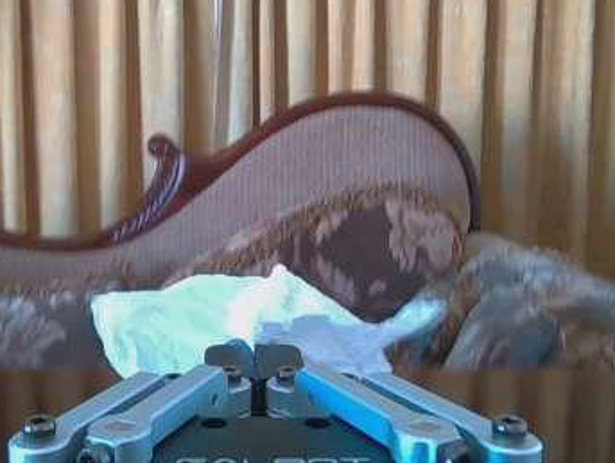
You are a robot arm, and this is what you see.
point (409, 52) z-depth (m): 2.38
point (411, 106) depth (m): 1.82
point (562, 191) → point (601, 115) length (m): 0.29
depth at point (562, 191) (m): 2.49
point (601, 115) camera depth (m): 2.49
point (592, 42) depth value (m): 2.43
